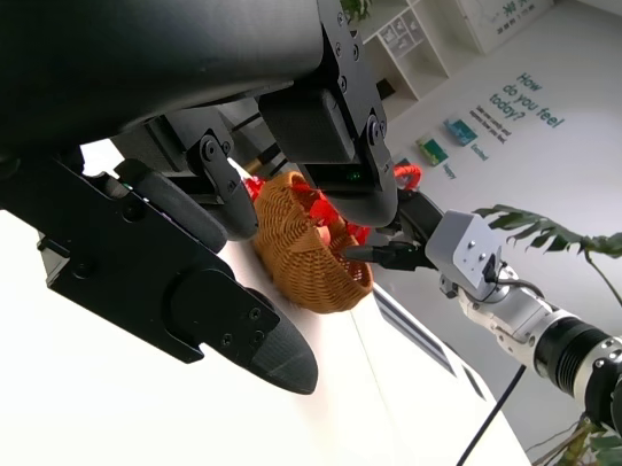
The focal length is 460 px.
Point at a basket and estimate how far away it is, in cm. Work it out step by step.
Location: (308, 270)
Edges: (271, 181), (342, 310)
Apparent size = sqrt((342 - 271)^2 + (310 - 181)^2) = 147 px
Real size ≈ 17.1 cm
Depth = focal length * real size / apparent size = 460 * 17.1 / 147 = 53.5 cm
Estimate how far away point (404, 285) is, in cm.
315.3
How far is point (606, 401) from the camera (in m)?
0.379
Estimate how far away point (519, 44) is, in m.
3.724
